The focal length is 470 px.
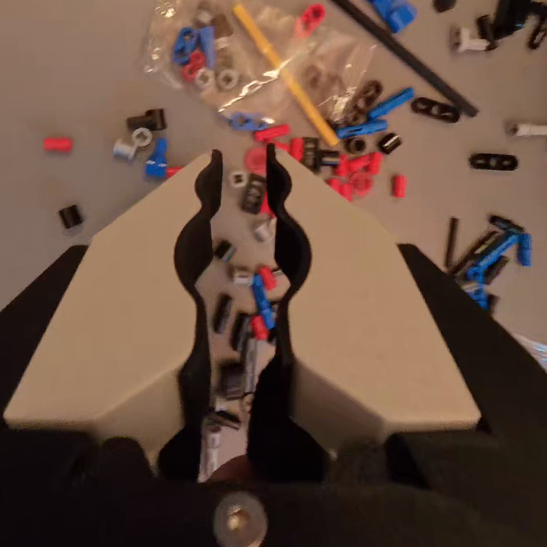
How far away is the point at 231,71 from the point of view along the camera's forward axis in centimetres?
17.9

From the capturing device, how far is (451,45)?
0.205 meters

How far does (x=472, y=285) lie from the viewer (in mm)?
226

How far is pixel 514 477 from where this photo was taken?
2.52 inches

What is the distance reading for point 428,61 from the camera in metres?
0.204

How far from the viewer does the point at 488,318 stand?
8.4cm

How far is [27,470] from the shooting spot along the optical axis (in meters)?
0.060

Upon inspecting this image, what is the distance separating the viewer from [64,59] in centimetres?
16.9
